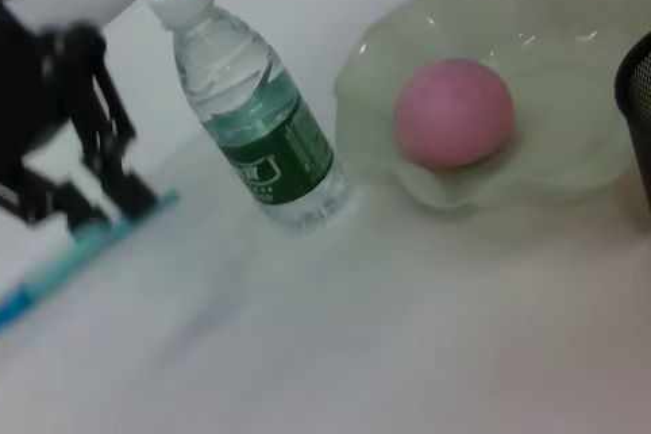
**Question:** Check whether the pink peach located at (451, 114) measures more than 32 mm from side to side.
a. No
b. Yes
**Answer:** b

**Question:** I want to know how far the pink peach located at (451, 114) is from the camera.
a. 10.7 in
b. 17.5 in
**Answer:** b

